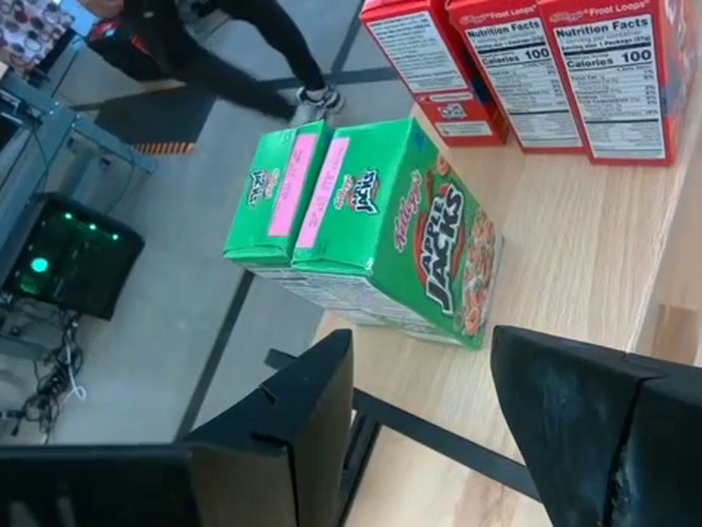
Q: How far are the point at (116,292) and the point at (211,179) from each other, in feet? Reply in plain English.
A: As the crow flies, the point at (116,292) to the point at (211,179) is 2.4 feet.
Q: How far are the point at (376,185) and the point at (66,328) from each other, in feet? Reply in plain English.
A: As the crow flies, the point at (376,185) to the point at (66,328) is 8.7 feet.
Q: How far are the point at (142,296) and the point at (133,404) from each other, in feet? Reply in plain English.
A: As the crow flies, the point at (142,296) to the point at (133,404) is 1.7 feet.
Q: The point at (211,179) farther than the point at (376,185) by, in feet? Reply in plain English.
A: Behind the point at (376,185), at a greater camera distance, sits the point at (211,179), by 7.0 feet.
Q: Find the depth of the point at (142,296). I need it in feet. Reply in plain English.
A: Judging by eye, the point at (142,296) is 7.4 feet from the camera.
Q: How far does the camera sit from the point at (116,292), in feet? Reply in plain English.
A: The distance from the camera to the point at (116,292) is 7.8 feet.
